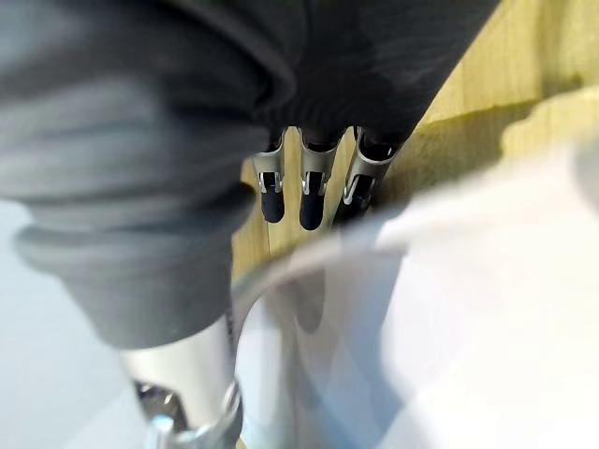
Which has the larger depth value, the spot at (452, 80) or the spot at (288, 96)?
The spot at (452, 80).
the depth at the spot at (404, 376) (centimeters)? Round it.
~14 cm.
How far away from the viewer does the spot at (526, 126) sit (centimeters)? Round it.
~10 cm.
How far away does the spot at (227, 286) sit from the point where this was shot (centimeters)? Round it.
~6 cm.
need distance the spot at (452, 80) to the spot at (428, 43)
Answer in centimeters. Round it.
~8 cm.
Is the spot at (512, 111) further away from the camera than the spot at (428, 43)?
Yes.
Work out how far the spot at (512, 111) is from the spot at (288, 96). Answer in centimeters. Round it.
~10 cm.
